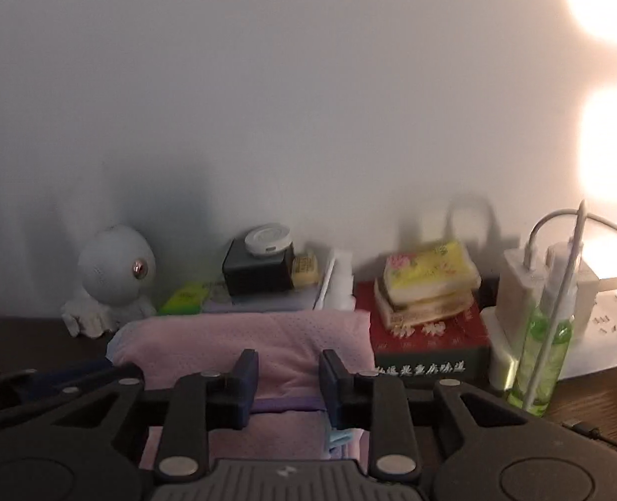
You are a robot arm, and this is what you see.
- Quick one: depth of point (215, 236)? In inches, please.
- roughly 14.0 in
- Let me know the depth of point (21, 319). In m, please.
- roughly 0.462 m
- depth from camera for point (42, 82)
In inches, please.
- roughly 11.8 in
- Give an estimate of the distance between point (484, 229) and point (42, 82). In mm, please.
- roughly 476 mm
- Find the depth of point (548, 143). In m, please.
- roughly 0.261 m
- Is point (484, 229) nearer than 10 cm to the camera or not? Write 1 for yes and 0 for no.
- 0
